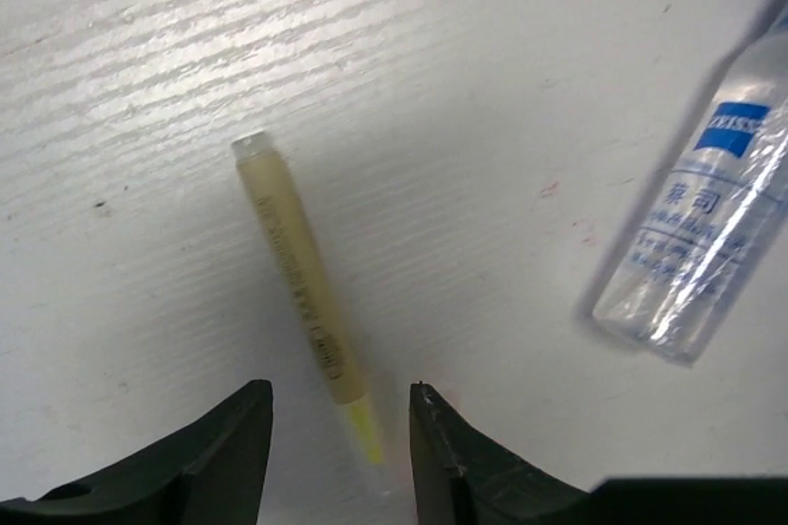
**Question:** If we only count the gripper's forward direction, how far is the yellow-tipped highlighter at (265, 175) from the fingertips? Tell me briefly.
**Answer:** I'd say 47 millimetres.

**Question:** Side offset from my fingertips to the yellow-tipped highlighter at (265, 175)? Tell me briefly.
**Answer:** 21 millimetres to the left, more or less.

